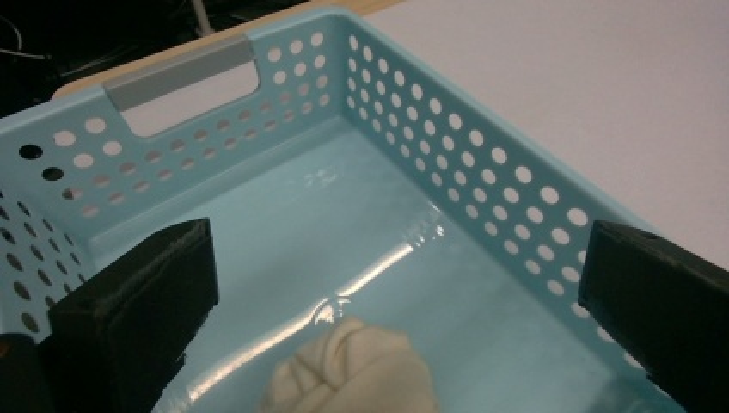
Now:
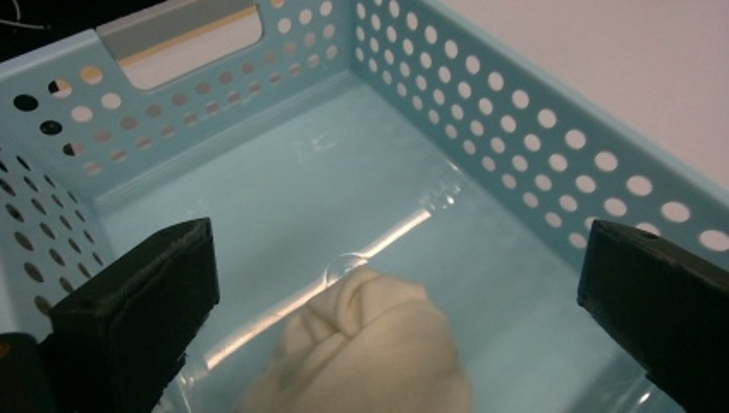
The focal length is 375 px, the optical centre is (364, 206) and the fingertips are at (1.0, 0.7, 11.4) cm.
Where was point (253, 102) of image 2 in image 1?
[249, 146]
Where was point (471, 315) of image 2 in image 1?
[452, 355]
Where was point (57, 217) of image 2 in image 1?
[53, 262]
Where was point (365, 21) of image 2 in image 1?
[356, 74]
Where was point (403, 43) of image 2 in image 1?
[391, 97]
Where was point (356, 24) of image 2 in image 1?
[348, 76]
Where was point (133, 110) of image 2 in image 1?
[132, 156]
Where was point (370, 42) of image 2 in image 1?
[361, 92]
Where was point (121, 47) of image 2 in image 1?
[125, 99]
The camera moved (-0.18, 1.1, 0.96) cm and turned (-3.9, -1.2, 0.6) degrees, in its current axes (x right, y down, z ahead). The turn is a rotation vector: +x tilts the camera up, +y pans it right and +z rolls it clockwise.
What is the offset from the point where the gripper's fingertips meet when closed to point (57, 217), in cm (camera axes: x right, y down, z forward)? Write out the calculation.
Same point in image 1: (53, 262)
Lens distortion: small
With the camera's turn undone = (53, 262) rotated by (3.9, 1.2, -0.6) degrees = (69, 239)
Disparity in y = 239 - 217 = 22 px
Pixels from centre = 239 - 206 = 33 px
Depth = (focal length × move down - pixels from centre × move ahead) / disparity = (375 × 1.1 - 33 × 0.96) / 22 = (412.5 - 31.68) / 22 = 380.82 / 22 = 17.3 cm
Right of the camera ≈ -14.4 cm
Down from the camera ≈ 0.5 cm
Offset = (right, down, depth) - fingertips = (-14.4, 0.5, 17.3) - (1.0, 0.7, 11.4) = (-15.4, -0.2, 5.9) cm
Between the fingers? no
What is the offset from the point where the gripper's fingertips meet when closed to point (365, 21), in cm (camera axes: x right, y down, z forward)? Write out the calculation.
Same point in image 1: (356, 74)
Lens distortion: small
With the camera's turn undone = (356, 74) rotated by (3.9, 1.2, -0.6) degrees = (362, 45)
Disparity in y = 45 - 21 = 24 px
Pixels from centre = 45 - 206 = -161 px
Depth = (focal length × move down - pixels from centre × move ahead) / disparity = (375 × 1.1 - (-161) × 0.96) / 24 = (412.5 - (-154.56)) / 24 = 567.06 / 24 = 23.6 cm
Right of the camera = (x - centre x) × depth / focal length = (365 - 364) × 23.6 / 375 = 0.1 cm
Down from the camera = (y - centre y) × depth / focal length = (21 - 206) × 23.6 / 375 = -11.6 cm
Offset = (right, down, depth) - fingertips = (0.1, -11.6, 23.6) - (1.0, 0.7, 11.4) = (-0.9, -12.3, 12.2) cm
Between the fingers? no
